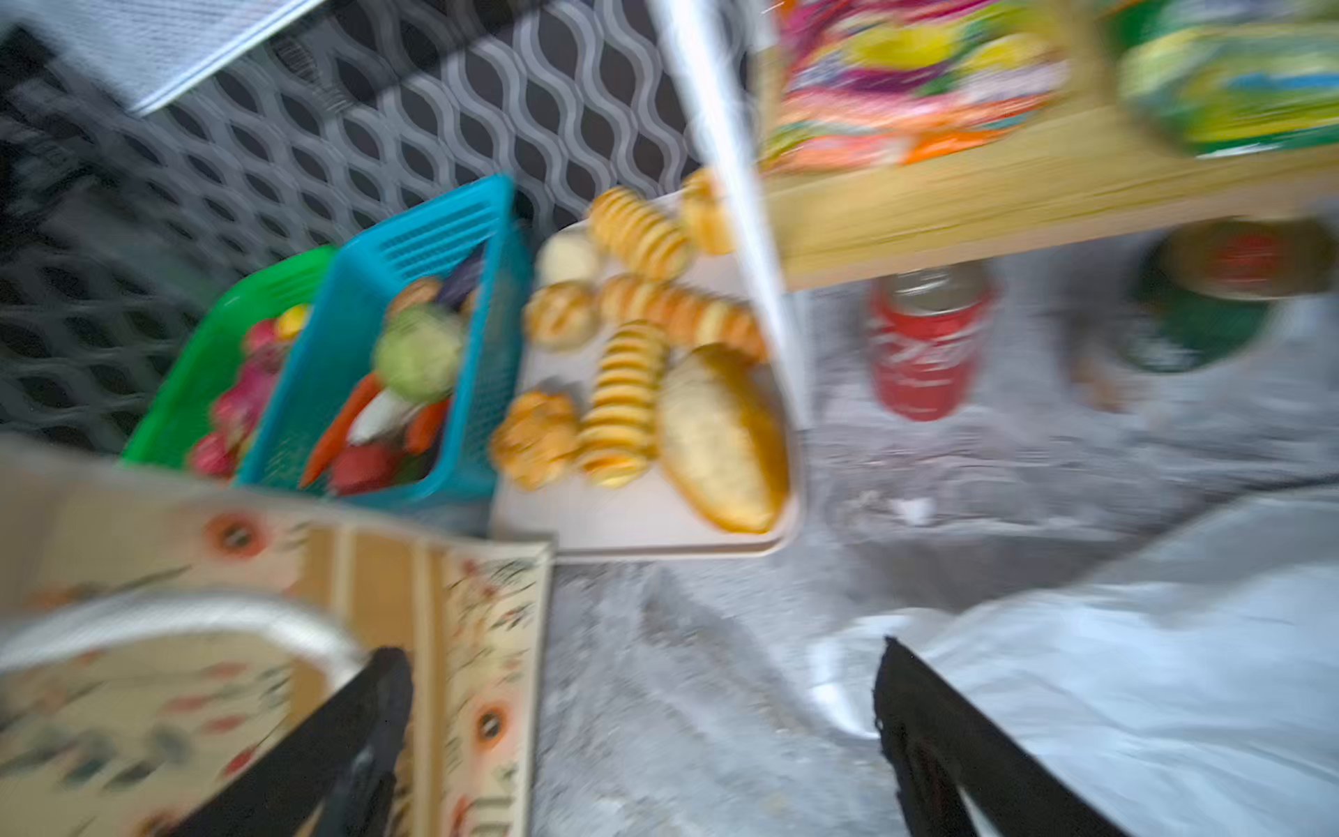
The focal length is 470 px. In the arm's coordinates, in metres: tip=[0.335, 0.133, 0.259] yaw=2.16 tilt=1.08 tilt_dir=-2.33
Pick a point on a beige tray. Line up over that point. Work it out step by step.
Beige tray: at (621, 519)
Going straight down, the gripper lands at: (794, 704)
Gap right in the image ≈ -0.117 m
Gap up in the image ≈ 0.125 m
Image right, in the arm's axes = (cos(yaw), sin(yaw)) = (cos(2.16), sin(2.16)) = (-0.556, 0.831)
Image up, in the arm's axes = (-sin(yaw), cos(yaw)) = (-0.831, -0.556)
Move = gap right * image right + gap up * image up = -0.117 * (-0.556, 0.831) + 0.125 * (-0.831, -0.556) = (-0.039, -0.167) m
Goal = tip + move = (0.335, 0.133) + (-0.039, -0.167) = (0.296, -0.034) m
Distance to move = sqrt((-0.039)^2 + (-0.167)^2) = 0.171 m
Lined up before moving (within 0.02 m)? 0.171 >= 0.02, so no
